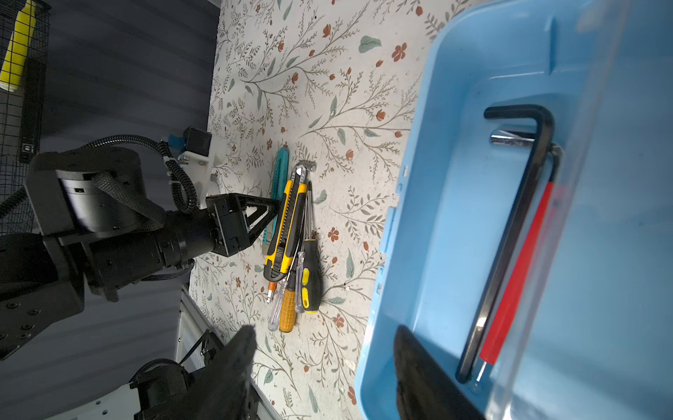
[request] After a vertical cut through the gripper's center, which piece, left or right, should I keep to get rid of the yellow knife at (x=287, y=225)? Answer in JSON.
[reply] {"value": "right"}
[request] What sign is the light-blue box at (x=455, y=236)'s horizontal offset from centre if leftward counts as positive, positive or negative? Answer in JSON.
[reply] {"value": "negative"}
